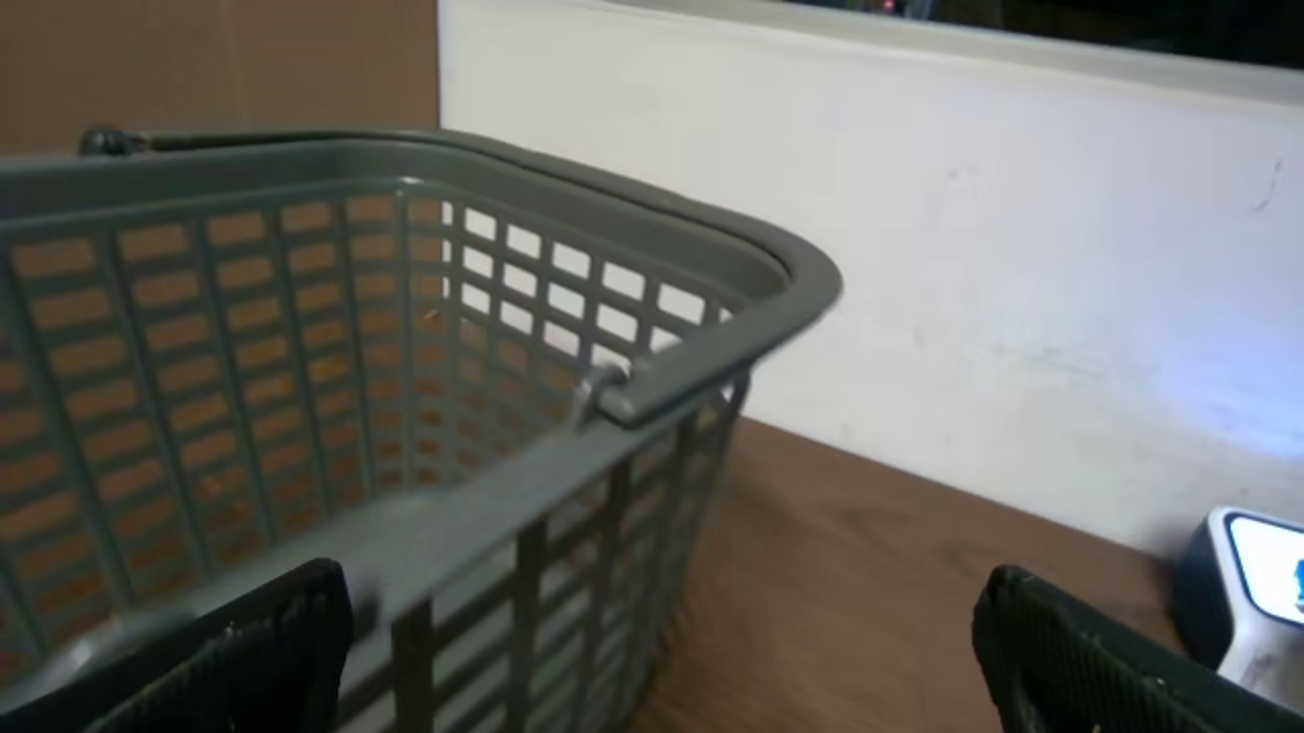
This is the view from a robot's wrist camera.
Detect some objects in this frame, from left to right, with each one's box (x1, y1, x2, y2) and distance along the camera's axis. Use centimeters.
1. gray plastic basket: [0, 132, 839, 731]; 39.7 cm
2. white and black device: [1174, 507, 1304, 713]; 44.5 cm

